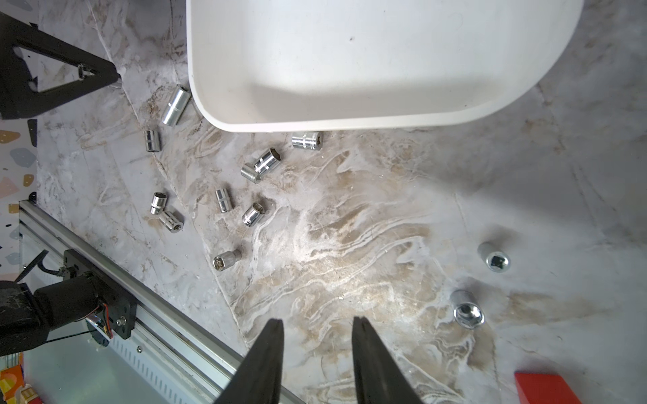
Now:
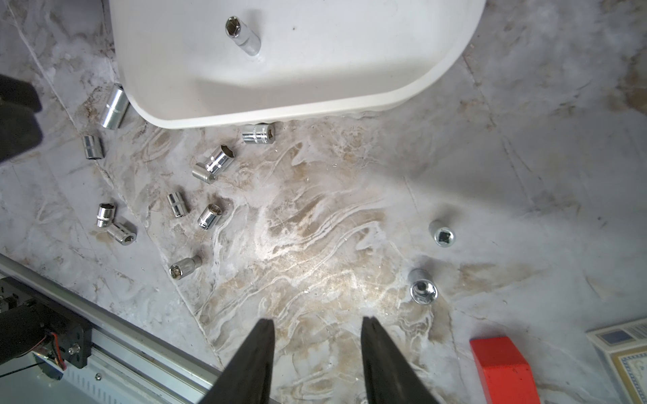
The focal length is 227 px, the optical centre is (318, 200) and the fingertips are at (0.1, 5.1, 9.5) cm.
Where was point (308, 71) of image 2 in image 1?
[361, 81]
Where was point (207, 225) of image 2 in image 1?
[250, 222]
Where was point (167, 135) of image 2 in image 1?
[220, 134]
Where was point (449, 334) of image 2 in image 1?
[491, 362]
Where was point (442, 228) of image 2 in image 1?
[496, 252]
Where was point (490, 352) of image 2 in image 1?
[537, 388]
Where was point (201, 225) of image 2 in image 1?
[245, 222]
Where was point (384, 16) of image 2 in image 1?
[448, 30]
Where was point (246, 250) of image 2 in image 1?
[285, 250]
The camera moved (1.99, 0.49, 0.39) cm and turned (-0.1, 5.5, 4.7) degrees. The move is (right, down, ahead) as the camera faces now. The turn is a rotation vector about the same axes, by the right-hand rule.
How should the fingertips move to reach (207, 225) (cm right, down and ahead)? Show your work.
Same point in image 1: (250, 222)
Lens distortion: small
Without the rotation = (250, 222) rotated by (0.1, -5.5, -4.7) degrees = (228, 229)
Parallax in x = 228 - 207 = 21 px
Pixels from centre = 228 - 318 = -90 px
Depth = (focal length × move right - pixels from centre × move ahead) / parallax = (227 × 1.99 - (-90) × 0.39) / 21 = (451.73 - (-35.1)) / 21 = 486.83 / 21 = 23.2 cm
Right of the camera ≈ -11.4 cm
Down from the camera ≈ 2.3 cm
From the fingertips = (right, down, depth) - fingertips = (-11.4, 2.3, 23.2) - (0.1, 5.1, 9.5) = (-11.5, -2.8, 13.7) cm
Would the fingertips close on that exact spot? no
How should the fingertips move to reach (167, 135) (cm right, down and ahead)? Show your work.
Same point in image 1: (220, 134)
Lens distortion: small
Without the rotation = (220, 134) rotated by (0.1, -5.5, -4.7) degrees = (187, 140)
Parallax in x = 187 - 167 = 20 px
Pixels from centre = 187 - 318 = -131 px
Depth = (focal length × move right - pixels from centre × move ahead) / parallax = (227 × 1.99 - (-131) × 0.39) / 20 = (451.73 - (-51.09)) / 20 = 502.82 / 20 = 25.1 cm
Right of the camera ≈ -16.7 cm
Down from the camera ≈ -6.8 cm
From the fingertips = (right, down, depth) - fingertips = (-16.7, -6.8, 25.1) - (0.1, 5.1, 9.5) = (-16.8, -11.9, 15.6) cm
Would the fingertips close on that exact spot? no
